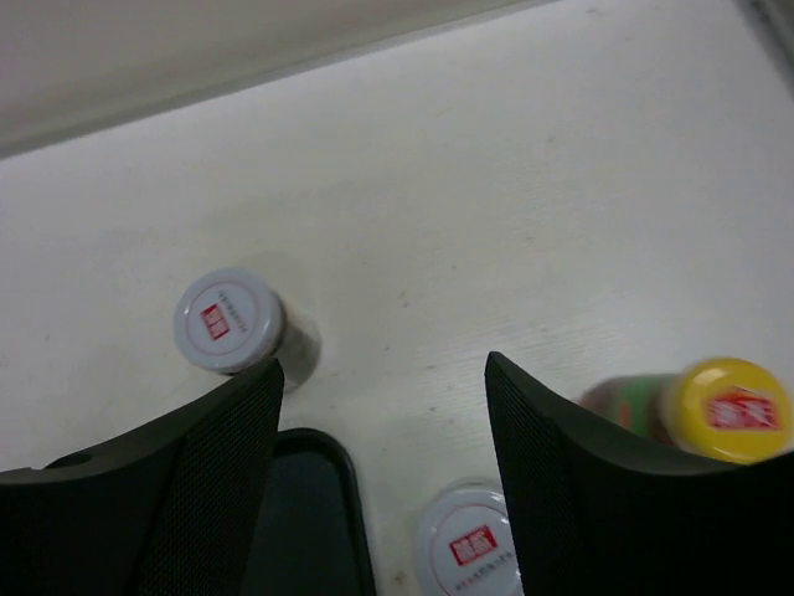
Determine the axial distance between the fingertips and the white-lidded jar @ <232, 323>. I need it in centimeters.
9.0
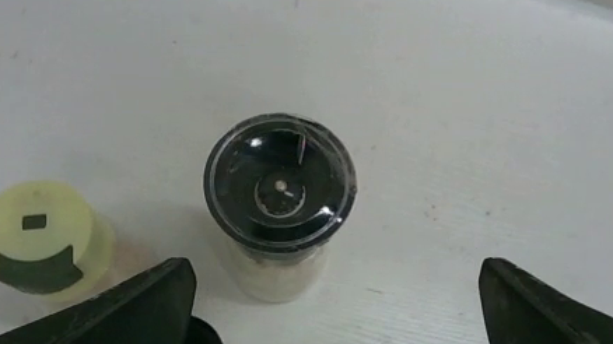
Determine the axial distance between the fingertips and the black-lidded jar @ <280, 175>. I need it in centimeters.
7.2
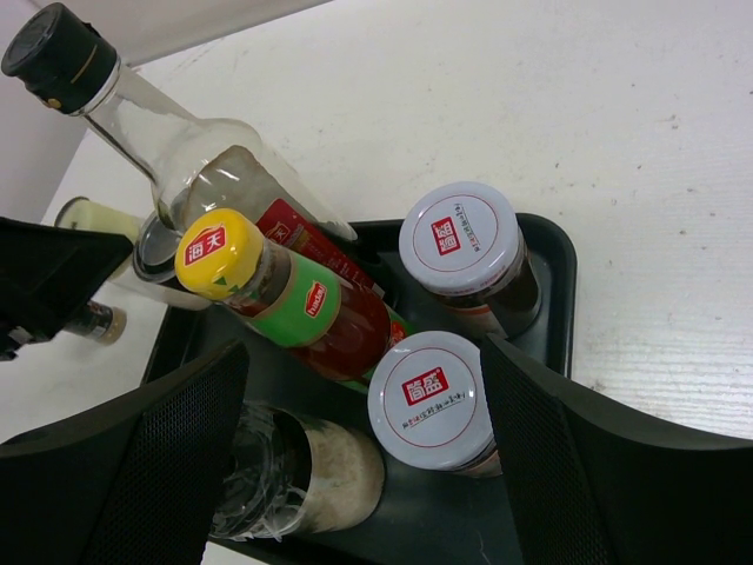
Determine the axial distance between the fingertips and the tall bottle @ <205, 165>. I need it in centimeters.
8.9
